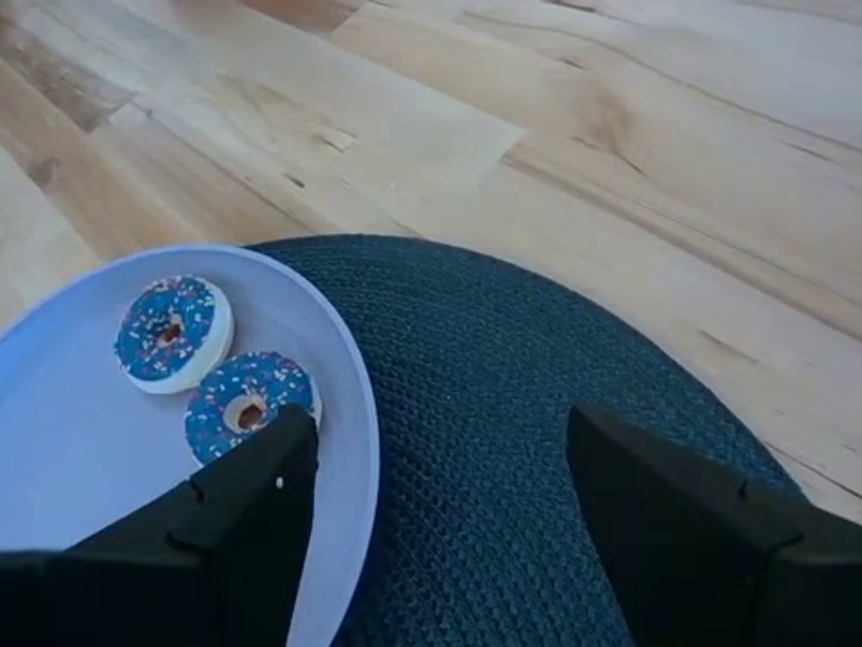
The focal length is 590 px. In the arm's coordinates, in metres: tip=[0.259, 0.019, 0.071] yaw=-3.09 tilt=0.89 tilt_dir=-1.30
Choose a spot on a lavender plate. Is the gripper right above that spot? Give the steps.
Lavender plate: pixel (49, 448)
Where the gripper would land: (492, 513)
Error right in the picture ~ -0.175 m
Error up in the picture ~ 0.033 m
Picture right, in the arm's axes = (cos(yaw), sin(yaw)) = (cos(-3.09), sin(-3.09)) = (-0.999, -0.052)
Picture up, in the arm's axes = (-sin(yaw), cos(yaw)) = (0.052, -0.999)
Move = error right * picture right + error up * picture up = -0.175 * (-0.999, -0.052) + 0.033 * (0.052, -0.999) = (0.177, -0.024) m
New position = tip + move = (0.259, 0.019) + (0.177, -0.024) = (0.436, -0.005) m
Length of the move = sqrt(0.177**2 + (-0.024)**2) = 0.179 m
Lined up (within 0.02 m)? 0.179 >= 0.02, so no
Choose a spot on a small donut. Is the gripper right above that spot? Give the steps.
Small donut: pixel (176, 333)
Where the gripper would land: (492, 513)
Error right in the picture ~ -0.113 m
Error up in the picture ~ 0.069 m
Picture right, in the arm's axes = (cos(yaw), sin(yaw)) = (cos(-3.09), sin(-3.09)) = (-0.999, -0.052)
Picture up, in the arm's axes = (-sin(yaw), cos(yaw)) = (0.052, -0.999)
Move = error right * picture right + error up * picture up = -0.113 * (-0.999, -0.052) + 0.069 * (0.052, -0.999) = (0.116, -0.063) m
New position = tip + move = (0.259, 0.019) + (0.116, -0.063) = (0.375, -0.044) m
Length of the move = sqrt(0.116**2 + (-0.063)**2) = 0.132 m
Lined up (within 0.02 m)? 0.132 >= 0.02, so no
